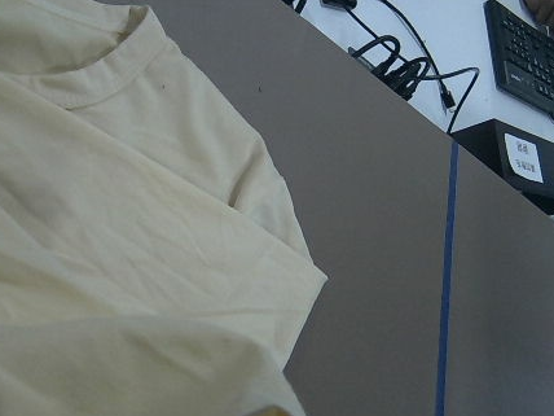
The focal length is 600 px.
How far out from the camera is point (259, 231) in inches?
13.73

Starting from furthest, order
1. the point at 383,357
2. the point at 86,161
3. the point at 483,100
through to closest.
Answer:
the point at 483,100, the point at 383,357, the point at 86,161

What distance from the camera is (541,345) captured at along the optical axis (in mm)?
566

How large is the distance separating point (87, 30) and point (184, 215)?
109 mm

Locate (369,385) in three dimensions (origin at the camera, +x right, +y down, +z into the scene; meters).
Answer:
(0.060, 0.115, 0.396)

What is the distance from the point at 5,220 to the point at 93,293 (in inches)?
1.99

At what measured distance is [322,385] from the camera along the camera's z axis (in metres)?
0.369

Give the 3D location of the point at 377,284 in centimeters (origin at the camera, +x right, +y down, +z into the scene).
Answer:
(7.0, 5.3, 42.4)

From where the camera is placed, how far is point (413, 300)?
44.9 cm

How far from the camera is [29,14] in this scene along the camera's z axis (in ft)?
0.948

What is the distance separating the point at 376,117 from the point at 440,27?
0.397 m

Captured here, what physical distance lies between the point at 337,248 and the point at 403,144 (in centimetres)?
12.7

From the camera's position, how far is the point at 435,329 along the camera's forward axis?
458mm

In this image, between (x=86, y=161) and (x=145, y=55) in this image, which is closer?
(x=86, y=161)

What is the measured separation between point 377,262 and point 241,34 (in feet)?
0.600

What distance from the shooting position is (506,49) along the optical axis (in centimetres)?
88.4

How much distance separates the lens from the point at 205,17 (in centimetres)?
36.7

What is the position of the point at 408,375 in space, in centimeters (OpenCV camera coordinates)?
(9.2, 11.6, 42.5)

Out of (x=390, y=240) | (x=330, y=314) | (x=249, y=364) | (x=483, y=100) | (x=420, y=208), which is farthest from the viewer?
(x=483, y=100)

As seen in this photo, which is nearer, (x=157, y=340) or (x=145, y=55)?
(x=157, y=340)

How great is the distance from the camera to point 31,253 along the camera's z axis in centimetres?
26.6

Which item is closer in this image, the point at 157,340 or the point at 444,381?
the point at 157,340

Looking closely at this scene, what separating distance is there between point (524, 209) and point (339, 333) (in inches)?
12.20
